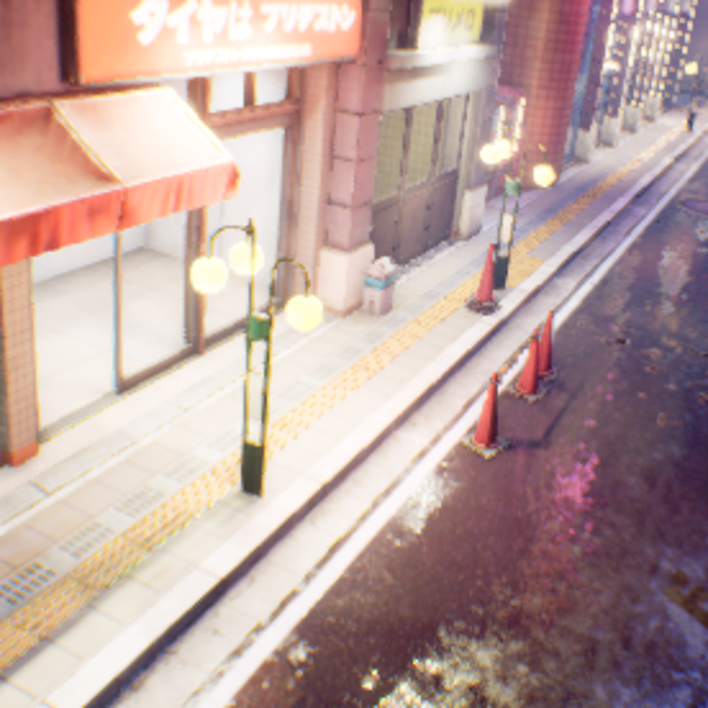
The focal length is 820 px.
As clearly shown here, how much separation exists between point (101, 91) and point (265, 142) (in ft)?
13.9

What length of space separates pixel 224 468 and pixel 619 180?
14.1m

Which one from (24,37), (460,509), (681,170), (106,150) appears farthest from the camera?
(681,170)

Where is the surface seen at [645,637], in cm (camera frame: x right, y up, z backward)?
(229, -217, -647)

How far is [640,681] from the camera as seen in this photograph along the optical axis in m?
6.11

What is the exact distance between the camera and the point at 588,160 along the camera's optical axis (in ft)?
65.2

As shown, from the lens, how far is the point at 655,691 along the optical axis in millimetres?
6033

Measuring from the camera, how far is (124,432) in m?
8.13

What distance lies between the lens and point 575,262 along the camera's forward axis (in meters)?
13.8

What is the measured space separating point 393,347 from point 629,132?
17.7 metres

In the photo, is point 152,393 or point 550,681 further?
point 152,393

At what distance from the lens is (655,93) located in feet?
85.5

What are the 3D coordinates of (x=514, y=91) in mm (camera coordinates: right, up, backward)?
(3336, 5465, -16161)

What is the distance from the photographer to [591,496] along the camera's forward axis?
26.3 ft

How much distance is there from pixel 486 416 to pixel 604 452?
4.51 feet

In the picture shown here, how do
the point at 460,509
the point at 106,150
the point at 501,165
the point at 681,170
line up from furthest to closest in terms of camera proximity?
1. the point at 681,170
2. the point at 501,165
3. the point at 460,509
4. the point at 106,150

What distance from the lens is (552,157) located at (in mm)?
17058

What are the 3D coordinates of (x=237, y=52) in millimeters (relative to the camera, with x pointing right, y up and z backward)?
(-1060, 2818, -7514)

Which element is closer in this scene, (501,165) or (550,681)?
(550,681)

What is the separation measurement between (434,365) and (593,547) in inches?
122

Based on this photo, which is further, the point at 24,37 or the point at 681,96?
the point at 681,96

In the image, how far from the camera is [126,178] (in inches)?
239

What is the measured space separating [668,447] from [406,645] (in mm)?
4092
